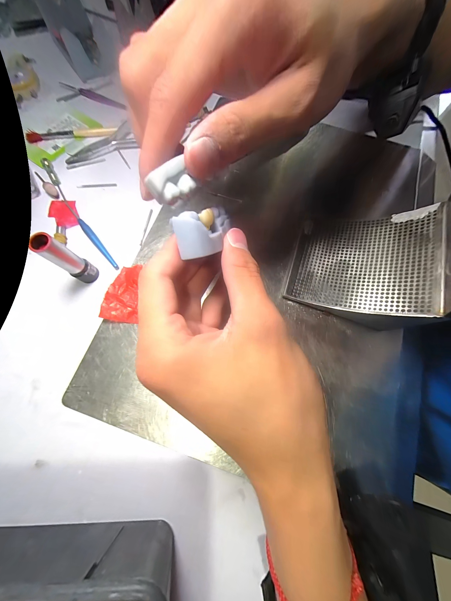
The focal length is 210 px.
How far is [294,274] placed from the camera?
0.199 metres

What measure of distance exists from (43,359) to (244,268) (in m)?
0.196

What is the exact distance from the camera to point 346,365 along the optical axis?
18.3 cm

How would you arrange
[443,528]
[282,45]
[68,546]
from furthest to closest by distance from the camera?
1. [443,528]
2. [68,546]
3. [282,45]

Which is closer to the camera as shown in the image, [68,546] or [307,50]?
[307,50]

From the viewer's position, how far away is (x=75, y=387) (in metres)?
0.174

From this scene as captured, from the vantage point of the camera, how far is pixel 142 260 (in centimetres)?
20.8

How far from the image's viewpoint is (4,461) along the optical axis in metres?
0.159

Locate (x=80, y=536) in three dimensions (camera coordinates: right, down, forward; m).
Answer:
(-0.094, 0.153, 0.134)

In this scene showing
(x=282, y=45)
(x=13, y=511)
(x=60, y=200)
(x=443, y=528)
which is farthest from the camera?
(x=443, y=528)

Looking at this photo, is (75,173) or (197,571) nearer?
(197,571)

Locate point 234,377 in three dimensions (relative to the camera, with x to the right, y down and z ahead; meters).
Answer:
(0.004, 0.034, 0.091)

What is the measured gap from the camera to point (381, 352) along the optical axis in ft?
0.613

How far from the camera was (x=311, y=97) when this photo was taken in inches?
3.99

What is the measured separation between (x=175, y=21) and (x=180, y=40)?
0.042 feet

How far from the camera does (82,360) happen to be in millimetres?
180

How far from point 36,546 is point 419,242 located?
33.8 centimetres

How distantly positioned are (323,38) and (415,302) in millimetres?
164

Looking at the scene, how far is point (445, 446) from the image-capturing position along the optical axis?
0.223 meters

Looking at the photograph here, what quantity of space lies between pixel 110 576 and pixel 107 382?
0.109 m

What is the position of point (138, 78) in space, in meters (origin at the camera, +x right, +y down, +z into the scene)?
(-0.041, -0.105, 0.098)

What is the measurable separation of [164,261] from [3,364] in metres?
0.190

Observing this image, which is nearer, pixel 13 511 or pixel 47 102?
pixel 13 511
